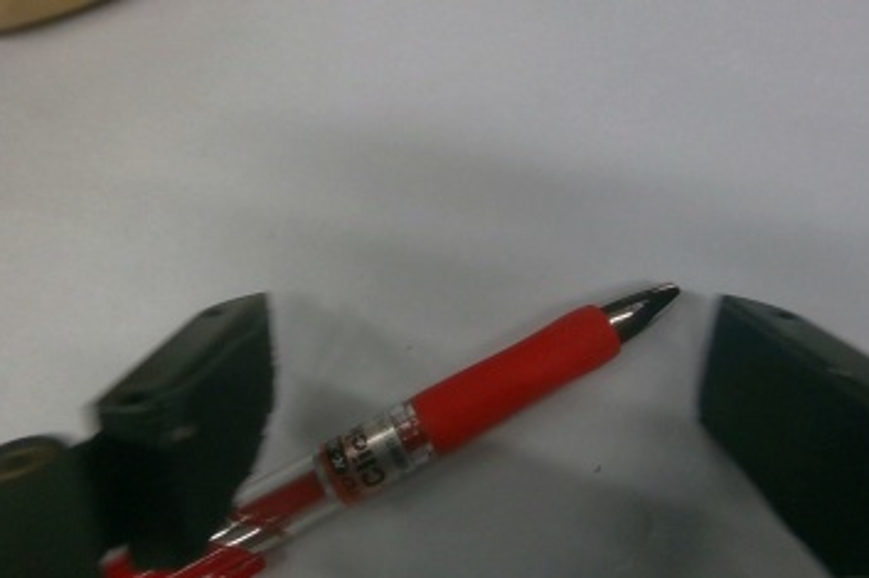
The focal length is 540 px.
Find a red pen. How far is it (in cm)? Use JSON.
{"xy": [395, 443], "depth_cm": 9.5}
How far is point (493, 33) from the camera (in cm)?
13.3
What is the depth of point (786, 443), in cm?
7.1
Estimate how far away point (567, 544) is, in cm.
9.6
